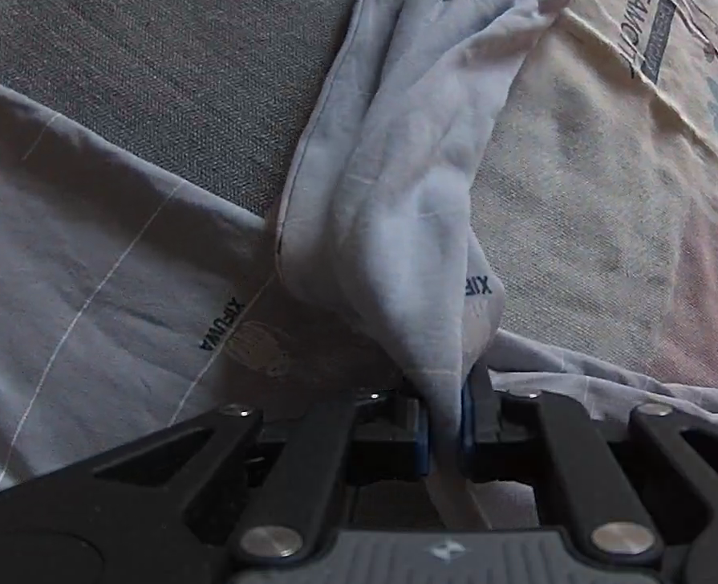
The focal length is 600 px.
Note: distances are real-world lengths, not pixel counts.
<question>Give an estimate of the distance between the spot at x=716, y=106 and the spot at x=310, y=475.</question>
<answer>33.1 cm</answer>
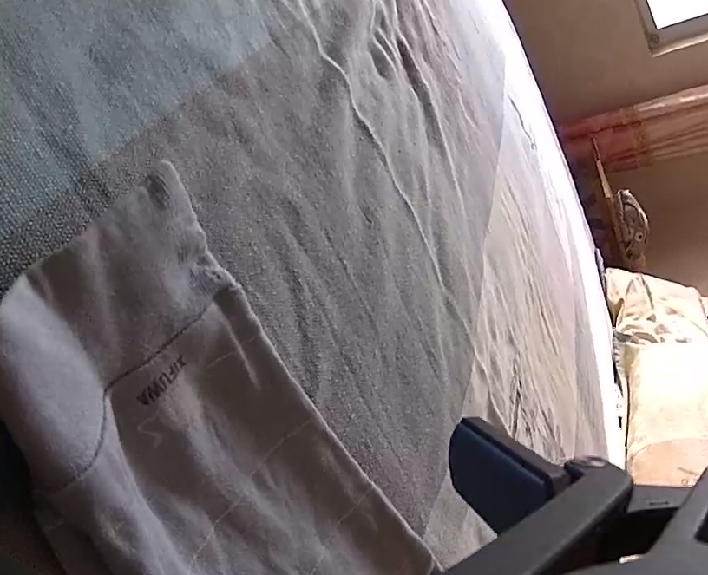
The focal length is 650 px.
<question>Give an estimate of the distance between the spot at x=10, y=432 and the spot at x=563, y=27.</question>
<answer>269.1 cm</answer>
